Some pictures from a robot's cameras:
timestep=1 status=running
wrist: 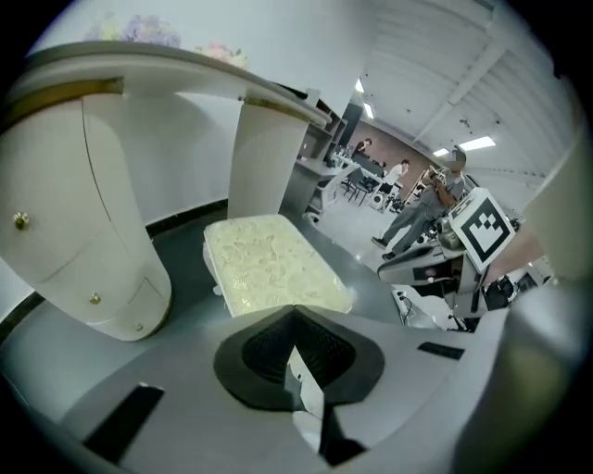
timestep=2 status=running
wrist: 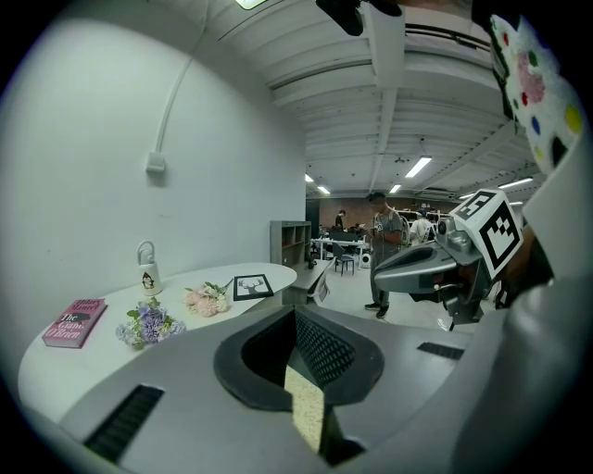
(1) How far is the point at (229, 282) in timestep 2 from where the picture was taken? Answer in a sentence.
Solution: The camera sees the point at (229, 282) in timestep 2 at a depth of 22.8 inches.
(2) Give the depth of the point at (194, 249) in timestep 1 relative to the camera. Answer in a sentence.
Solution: The depth of the point at (194, 249) in timestep 1 is 27.1 inches.
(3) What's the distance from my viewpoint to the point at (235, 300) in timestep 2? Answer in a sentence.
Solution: Seen from the camera, the point at (235, 300) in timestep 2 lies at a depth of 17.7 inches.
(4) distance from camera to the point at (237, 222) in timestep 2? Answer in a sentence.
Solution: The distance between the camera and the point at (237, 222) in timestep 2 comes out to 39.5 inches.
